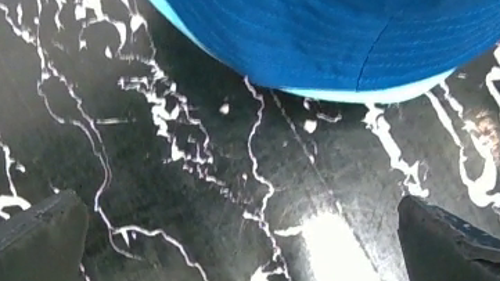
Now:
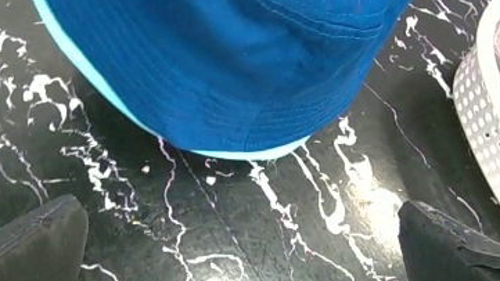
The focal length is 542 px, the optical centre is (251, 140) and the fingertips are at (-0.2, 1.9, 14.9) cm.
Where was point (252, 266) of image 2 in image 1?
[362, 244]
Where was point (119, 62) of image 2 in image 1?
out of view
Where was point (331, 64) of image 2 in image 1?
out of view
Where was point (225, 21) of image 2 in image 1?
out of view
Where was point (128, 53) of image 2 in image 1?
out of view
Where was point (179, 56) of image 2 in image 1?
out of view
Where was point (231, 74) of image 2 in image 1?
out of view
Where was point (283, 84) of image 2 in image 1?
out of view
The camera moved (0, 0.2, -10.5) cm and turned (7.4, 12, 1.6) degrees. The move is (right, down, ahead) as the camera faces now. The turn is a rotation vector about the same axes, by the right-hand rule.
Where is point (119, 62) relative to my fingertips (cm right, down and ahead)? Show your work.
Match in image 1: out of view, so can't triangulate
Depth by eye ≈ 29.9 cm
Right of the camera = (x - centre x) × depth / focal length = (119 - 251) × 29.9 / 542 = -7.3 cm
Down from the camera = (y - centre y) × depth / focal length = (62 - 140) × 29.9 / 542 = -4.3 cm
Offset = (right, down, depth) - fingertips = (-7.3, -4.3, 29.9) - (-0.2, 1.9, 14.9) = (-7.1, -6.2, 15.0) cm
Between the fingers? no
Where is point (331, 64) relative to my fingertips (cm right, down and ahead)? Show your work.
Match in image 1: out of view, so can't triangulate
Depth by eye ≈ 26.2 cm
Right of the camera = (x - centre x) × depth / focal length = (331 - 251) × 26.2 / 542 = 3.9 cm
Down from the camera = (y - centre y) × depth / focal length = (64 - 140) × 26.2 / 542 = -3.7 cm
Offset = (right, down, depth) - fingertips = (3.9, -3.7, 26.2) - (-0.2, 1.9, 14.9) = (4.1, -5.6, 11.3) cm
Between the fingers? no
